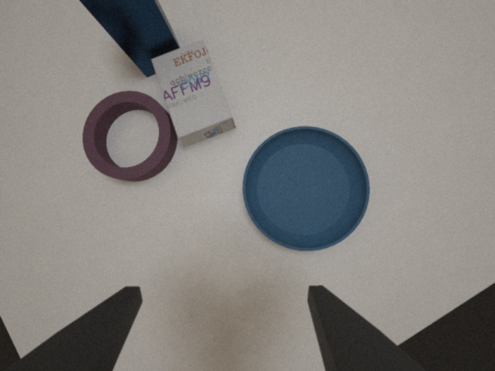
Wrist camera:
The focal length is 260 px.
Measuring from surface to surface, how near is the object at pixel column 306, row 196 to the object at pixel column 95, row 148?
about 3.5 inches
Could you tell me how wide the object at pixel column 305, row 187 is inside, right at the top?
about 5.0 inches
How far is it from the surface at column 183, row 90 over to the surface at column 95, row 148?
about 4.7 inches
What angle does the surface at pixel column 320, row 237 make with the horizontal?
about 40°
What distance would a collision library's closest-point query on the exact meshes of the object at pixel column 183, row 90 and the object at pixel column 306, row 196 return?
about 1.5 inches
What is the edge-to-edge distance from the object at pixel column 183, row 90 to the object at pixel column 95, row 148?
about 0.2 inches
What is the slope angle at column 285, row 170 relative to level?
about 0°
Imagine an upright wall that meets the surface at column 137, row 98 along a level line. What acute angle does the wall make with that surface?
about 89°
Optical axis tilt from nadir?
about 7°
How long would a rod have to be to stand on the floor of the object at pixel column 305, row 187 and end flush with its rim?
about 0.7 inches
